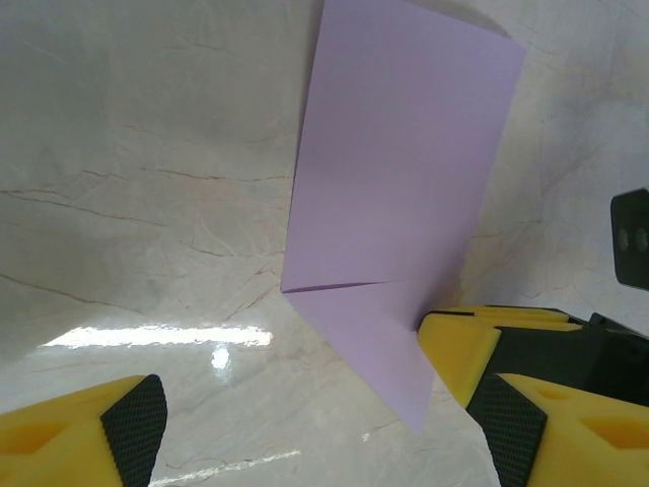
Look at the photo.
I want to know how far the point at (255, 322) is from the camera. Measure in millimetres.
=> 140mm.
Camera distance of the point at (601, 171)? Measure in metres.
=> 0.249m.
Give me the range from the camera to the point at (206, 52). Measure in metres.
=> 0.104m.
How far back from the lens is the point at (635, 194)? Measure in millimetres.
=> 172mm.
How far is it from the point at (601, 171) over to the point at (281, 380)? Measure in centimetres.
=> 23.6cm.
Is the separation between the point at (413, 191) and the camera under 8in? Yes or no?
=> Yes.
